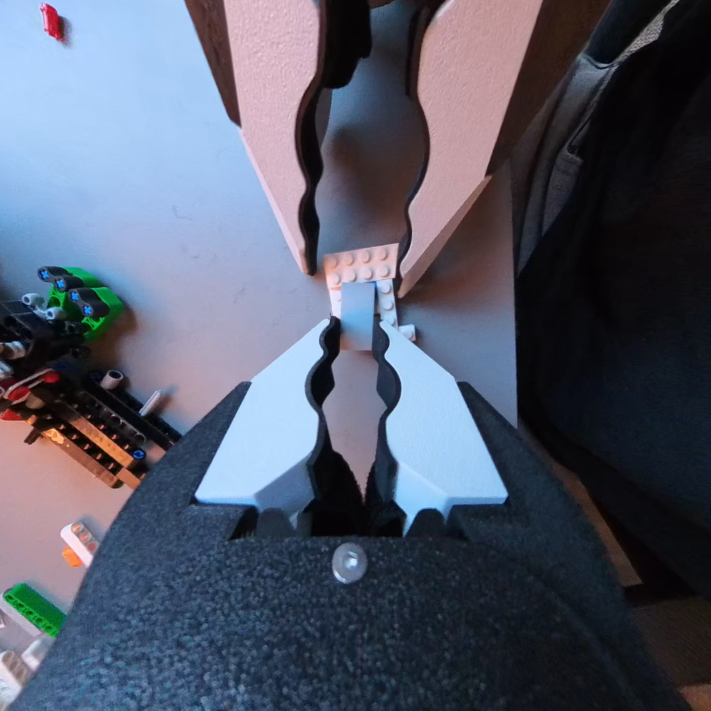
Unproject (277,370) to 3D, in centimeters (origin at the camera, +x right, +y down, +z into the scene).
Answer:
(-2.6, 0.5, 10.1)

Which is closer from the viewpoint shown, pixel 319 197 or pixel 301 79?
pixel 301 79

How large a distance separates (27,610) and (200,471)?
258 mm

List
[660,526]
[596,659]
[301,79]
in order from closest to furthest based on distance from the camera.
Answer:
[596,659], [301,79], [660,526]

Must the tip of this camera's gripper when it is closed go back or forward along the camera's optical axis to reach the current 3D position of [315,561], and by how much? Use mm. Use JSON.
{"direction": "back", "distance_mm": 103}

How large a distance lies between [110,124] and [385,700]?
8.72 inches

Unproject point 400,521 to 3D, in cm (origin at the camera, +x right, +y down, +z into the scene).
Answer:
(2.4, 9.0, 16.1)

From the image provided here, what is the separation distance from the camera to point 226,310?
0.159 metres

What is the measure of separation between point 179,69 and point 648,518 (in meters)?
0.359

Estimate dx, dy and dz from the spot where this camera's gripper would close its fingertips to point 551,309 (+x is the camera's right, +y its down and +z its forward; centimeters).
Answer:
(14.9, -2.0, 7.4)

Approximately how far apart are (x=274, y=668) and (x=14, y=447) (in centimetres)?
23.9

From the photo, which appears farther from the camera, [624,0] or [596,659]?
[624,0]

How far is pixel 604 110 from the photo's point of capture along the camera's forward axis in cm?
21.1

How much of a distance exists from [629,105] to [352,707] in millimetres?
321

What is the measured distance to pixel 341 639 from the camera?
0.137 feet

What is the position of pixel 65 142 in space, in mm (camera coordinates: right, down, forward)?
(-140, -103, 145)

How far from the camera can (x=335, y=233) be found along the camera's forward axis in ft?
0.489

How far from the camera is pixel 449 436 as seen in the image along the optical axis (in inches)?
3.04

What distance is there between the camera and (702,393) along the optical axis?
0.146 meters

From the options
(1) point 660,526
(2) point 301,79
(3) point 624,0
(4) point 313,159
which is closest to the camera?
(2) point 301,79

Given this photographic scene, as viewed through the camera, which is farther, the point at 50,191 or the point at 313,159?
the point at 50,191

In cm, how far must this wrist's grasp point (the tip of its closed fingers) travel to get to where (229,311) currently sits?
6.8

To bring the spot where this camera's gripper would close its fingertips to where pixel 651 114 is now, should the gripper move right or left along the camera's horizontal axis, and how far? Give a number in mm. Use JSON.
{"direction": "right", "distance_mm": 180}

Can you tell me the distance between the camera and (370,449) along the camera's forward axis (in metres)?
0.172

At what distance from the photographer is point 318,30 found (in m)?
0.074

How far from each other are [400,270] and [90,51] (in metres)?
0.174

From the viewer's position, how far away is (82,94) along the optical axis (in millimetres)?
140
